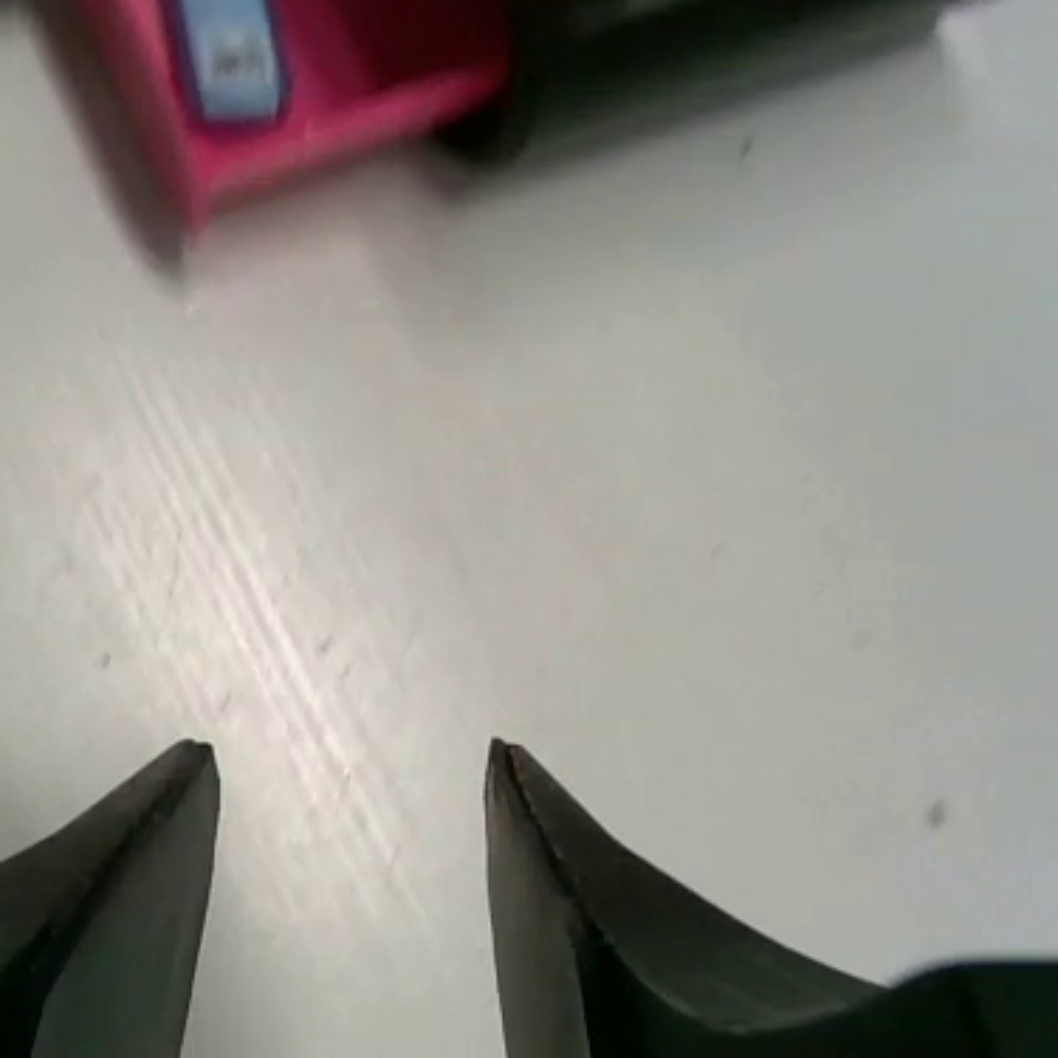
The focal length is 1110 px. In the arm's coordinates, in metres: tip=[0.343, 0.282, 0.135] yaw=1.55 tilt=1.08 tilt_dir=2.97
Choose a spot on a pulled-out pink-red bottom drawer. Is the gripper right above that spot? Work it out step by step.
Pulled-out pink-red bottom drawer: at (399, 46)
Where the gripper would land: (232, 798)
Error right in the picture ≈ 0.035 m
Error up in the picture ≈ 0.196 m
Picture right, in the arm's axes = (cos(yaw), sin(yaw)) = (cos(1.55), sin(1.55)) = (0.021, 1.000)
Picture up, in the arm's axes = (-sin(yaw), cos(yaw)) = (-1.000, 0.021)
Move = error right × picture right + error up × picture up = 0.035 × (0.021, 1.000) + 0.196 × (-1.000, 0.021) = (-0.195, 0.039) m
New position = tip + move = (0.343, 0.282) + (-0.195, 0.039) = (0.148, 0.321) m
Length of the move = √((-0.195)² + 0.039²) = 0.199 m
Lined up (within 0.02 m)? 0.199 ≥ 0.02, so no
